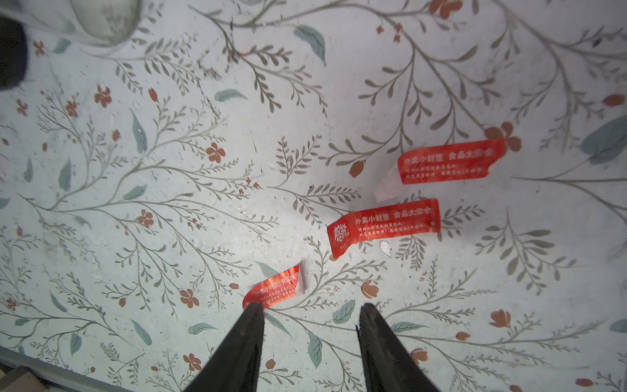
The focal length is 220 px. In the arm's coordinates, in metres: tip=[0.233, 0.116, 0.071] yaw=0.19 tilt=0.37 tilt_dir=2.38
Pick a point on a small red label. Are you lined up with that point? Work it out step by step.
Small red label: at (410, 218)
Where the gripper would land: (331, 255)
Error right in the image ≈ 0.050 m
Error up in the image ≈ 0.027 m
Image right, in the arm's axes = (cos(yaw), sin(yaw)) = (cos(0.19), sin(0.19)) = (0.982, 0.189)
Image up, in the arm's axes = (-sin(yaw), cos(yaw)) = (-0.189, 0.982)
Move = error right × image right + error up × image up = 0.050 × (0.982, 0.189) + 0.027 × (-0.189, 0.982) = (0.044, 0.036) m
Target = tip + move = (0.233, 0.116) + (0.044, 0.036) = (0.277, 0.152) m
Distance to move = √(0.044² + 0.036²) = 0.057 m
Lined up (within 0.02 m)? 0.057 ≥ 0.02, so no
